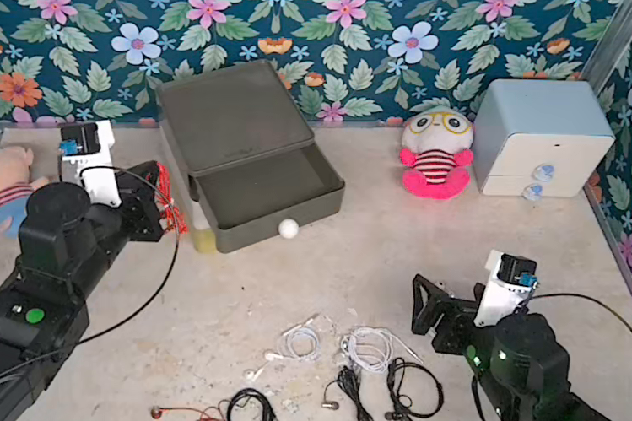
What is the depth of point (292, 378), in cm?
90.6
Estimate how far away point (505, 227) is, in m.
1.082
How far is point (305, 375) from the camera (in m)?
0.910
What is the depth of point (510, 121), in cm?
102.3
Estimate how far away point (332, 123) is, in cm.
126.3
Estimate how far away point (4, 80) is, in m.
1.185
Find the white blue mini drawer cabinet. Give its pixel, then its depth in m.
(532, 139), 1.006 m
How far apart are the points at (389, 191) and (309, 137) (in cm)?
28.7
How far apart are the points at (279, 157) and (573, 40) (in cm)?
62.2
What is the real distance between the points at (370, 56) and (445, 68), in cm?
15.3
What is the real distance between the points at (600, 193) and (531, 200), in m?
0.176
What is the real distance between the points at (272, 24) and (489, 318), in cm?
61.6
